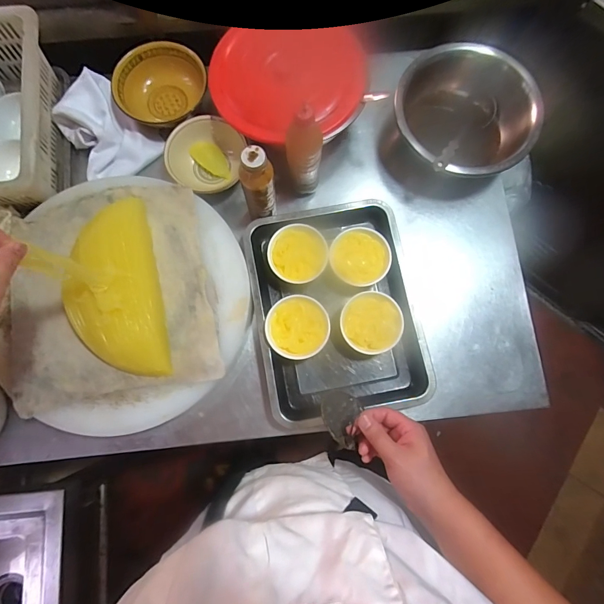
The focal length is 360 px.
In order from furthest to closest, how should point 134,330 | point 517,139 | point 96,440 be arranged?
point 517,139 → point 96,440 → point 134,330

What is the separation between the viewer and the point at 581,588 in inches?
55.18

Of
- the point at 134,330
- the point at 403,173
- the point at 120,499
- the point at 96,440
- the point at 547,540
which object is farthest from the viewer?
the point at 547,540

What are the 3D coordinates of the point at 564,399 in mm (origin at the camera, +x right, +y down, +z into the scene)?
(1151, 426, 1556)

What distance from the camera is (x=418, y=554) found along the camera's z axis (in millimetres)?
310

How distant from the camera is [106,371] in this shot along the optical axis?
602 mm

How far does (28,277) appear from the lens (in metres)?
0.634

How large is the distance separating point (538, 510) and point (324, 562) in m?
1.716

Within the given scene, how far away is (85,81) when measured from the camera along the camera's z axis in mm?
710

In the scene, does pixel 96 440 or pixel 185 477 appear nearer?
pixel 96 440

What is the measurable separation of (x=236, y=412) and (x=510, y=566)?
0.444 metres

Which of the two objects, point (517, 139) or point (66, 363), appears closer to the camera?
point (66, 363)

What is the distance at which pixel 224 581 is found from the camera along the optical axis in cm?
27.2

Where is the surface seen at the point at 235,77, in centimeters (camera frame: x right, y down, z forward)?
(-12.5, -42.2, 66.7)

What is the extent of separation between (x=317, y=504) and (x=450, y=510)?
0.495 feet

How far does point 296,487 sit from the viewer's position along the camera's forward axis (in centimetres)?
43.7

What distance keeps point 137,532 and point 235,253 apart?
123.1 centimetres

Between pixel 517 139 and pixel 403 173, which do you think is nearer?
pixel 517 139

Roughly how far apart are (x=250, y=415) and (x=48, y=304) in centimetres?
40.5

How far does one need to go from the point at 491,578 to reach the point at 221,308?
0.508 meters

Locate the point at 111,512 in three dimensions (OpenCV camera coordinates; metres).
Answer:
(-0.690, 0.763, 1.289)

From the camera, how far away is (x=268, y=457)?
1352mm

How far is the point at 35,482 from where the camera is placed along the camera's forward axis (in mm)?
1272
